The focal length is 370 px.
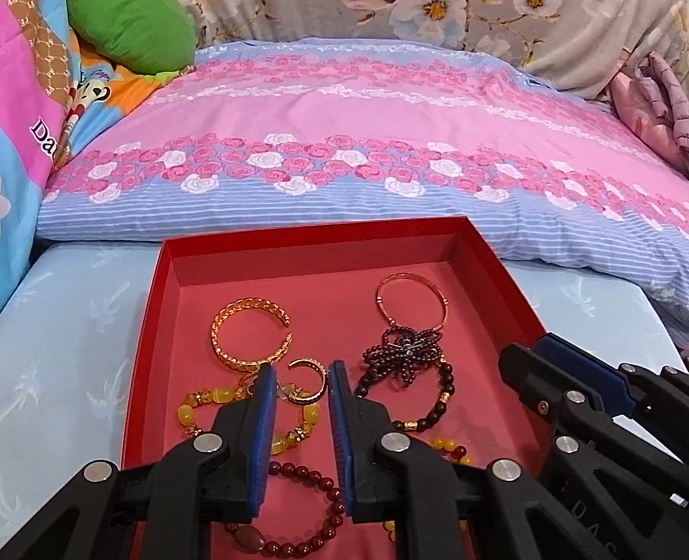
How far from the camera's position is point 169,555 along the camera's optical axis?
0.041m

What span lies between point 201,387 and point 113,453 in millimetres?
74

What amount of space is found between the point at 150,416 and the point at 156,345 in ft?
0.156

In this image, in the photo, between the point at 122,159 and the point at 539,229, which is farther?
the point at 122,159

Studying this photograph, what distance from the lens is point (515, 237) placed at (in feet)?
1.005

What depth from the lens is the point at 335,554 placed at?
15.0 cm

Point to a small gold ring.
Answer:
(307, 381)

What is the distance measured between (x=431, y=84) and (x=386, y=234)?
0.546m

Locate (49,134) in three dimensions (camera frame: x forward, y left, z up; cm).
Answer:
(30.3, 34.3, 17.5)

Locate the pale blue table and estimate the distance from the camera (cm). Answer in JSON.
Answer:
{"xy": [33, 379], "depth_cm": 19.3}

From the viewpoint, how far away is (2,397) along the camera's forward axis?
174 millimetres

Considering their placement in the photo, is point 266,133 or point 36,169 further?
point 266,133

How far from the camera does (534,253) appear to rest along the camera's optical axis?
12.25 inches

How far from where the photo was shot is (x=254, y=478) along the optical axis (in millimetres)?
69

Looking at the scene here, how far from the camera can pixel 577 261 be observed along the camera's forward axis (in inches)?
12.55

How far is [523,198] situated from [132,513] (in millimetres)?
389

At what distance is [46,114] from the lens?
11.86 inches

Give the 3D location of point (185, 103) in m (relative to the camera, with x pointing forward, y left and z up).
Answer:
(0.491, 0.245, 0.281)

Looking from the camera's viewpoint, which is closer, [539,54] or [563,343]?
[563,343]
